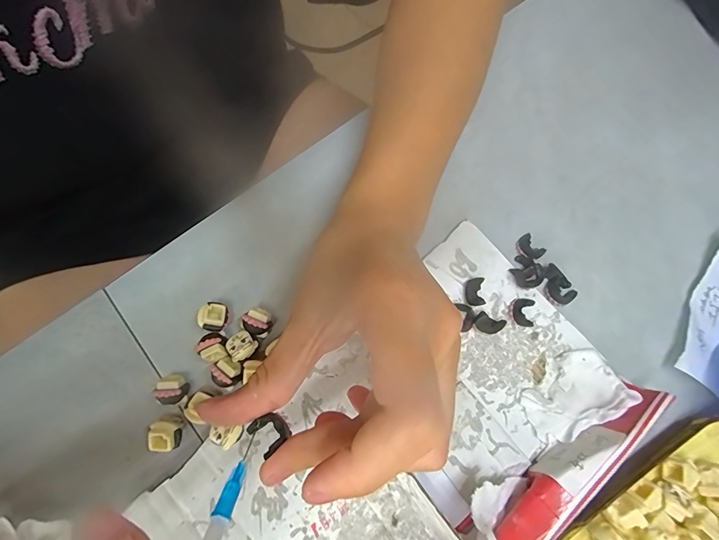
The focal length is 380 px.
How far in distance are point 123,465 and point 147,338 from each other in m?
0.065

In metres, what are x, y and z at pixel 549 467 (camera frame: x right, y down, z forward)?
(0.093, 0.096, 0.184)

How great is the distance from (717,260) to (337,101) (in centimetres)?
33.8

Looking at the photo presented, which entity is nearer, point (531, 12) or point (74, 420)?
point (74, 420)

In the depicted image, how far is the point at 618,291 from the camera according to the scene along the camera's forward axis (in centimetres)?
22.4

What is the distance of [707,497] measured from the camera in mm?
184

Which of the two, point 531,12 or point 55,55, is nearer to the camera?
point 55,55

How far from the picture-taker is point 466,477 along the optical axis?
18.9 centimetres

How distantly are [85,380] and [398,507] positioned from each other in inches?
7.07

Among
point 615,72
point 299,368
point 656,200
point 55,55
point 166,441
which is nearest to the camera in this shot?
point 299,368

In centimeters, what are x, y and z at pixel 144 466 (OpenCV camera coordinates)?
(-11.0, 10.1, 19.4)

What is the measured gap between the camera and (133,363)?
0.686 feet

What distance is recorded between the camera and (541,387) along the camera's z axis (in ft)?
0.673

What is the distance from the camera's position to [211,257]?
0.230 metres

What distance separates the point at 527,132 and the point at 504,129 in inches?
0.63

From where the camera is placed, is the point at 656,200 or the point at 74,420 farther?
the point at 656,200

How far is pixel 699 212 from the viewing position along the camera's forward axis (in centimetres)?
23.7

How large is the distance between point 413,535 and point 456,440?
4.8cm

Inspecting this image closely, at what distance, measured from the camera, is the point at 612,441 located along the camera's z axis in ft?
0.581

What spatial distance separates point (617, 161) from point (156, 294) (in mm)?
301

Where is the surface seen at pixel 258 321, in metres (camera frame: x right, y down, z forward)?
(-0.054, 0.028, 0.203)

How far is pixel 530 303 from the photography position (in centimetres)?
21.5

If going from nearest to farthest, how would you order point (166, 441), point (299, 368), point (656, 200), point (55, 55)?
1. point (299, 368)
2. point (166, 441)
3. point (55, 55)
4. point (656, 200)
